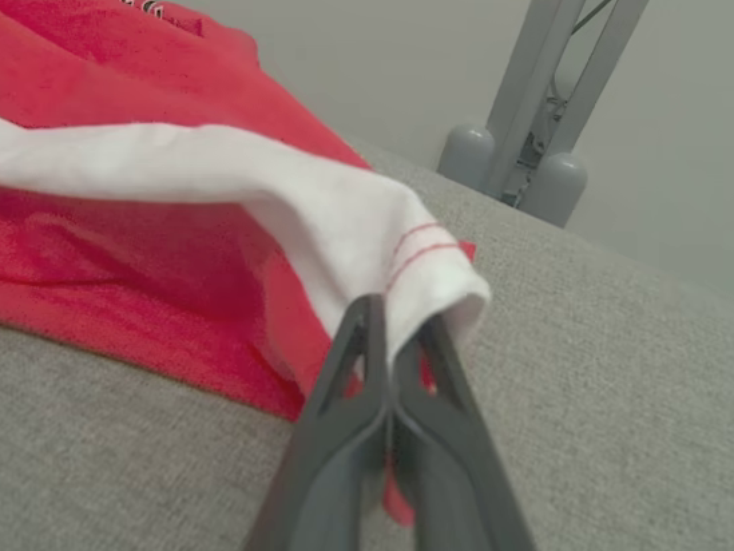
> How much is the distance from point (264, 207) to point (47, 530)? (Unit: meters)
0.070 meters
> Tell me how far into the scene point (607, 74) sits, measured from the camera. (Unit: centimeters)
46.5 centimeters
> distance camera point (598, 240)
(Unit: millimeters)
550 millimeters
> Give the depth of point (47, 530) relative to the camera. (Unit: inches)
4.7 inches
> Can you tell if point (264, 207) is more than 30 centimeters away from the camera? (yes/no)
no
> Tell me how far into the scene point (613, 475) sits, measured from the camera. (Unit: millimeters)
157 millimeters
